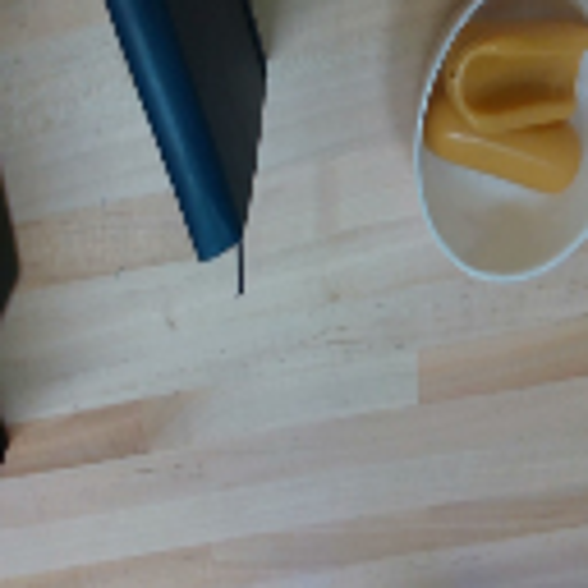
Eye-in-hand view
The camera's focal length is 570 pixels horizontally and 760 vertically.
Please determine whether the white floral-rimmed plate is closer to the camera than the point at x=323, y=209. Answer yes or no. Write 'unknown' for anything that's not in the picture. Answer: unknown
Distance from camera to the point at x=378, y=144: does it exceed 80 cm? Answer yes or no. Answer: no
